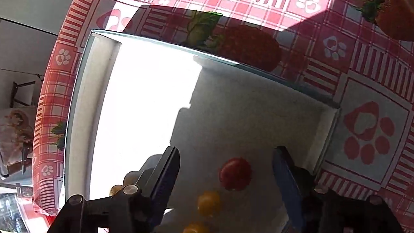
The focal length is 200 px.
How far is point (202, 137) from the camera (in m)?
0.15
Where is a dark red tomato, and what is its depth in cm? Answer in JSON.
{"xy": [235, 173], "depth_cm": 12.4}
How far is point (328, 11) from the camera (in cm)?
12.7
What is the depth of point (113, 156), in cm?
17.2
